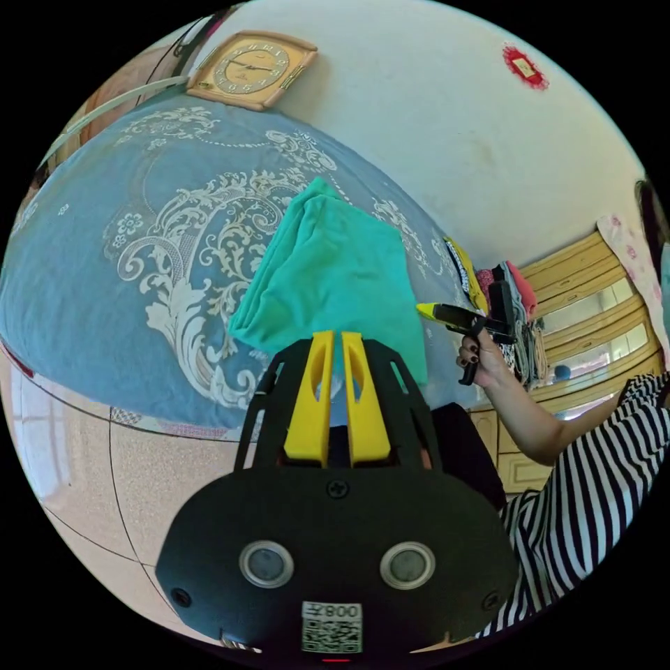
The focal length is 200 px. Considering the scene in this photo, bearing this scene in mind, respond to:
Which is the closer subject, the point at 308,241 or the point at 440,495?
the point at 440,495

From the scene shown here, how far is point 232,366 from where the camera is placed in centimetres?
19.2

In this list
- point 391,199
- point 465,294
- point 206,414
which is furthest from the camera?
point 465,294

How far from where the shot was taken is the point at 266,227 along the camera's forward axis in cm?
27.9

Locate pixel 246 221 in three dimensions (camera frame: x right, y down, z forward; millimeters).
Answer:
(-144, -186, 255)

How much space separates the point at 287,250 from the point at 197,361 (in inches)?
7.16

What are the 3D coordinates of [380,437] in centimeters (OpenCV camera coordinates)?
(1.6, 3.6, 6.6)

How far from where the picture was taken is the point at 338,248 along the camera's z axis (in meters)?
0.301

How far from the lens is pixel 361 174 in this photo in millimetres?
594

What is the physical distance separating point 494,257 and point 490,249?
0.412 feet

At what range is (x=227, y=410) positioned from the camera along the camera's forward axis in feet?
0.605

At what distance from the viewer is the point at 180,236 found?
186mm

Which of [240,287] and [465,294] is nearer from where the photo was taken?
[240,287]

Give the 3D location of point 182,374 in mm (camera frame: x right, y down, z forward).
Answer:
(-156, 35, 158)

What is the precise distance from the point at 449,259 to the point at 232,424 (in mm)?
1186

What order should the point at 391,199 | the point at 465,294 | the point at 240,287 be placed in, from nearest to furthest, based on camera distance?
the point at 240,287 < the point at 391,199 < the point at 465,294

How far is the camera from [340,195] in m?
0.453

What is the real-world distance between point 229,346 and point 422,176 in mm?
1202

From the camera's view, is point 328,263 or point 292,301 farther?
point 328,263

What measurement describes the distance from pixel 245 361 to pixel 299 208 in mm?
259

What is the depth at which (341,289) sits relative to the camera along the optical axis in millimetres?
267

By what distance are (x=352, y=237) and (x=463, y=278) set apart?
2.897ft

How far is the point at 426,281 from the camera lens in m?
0.597
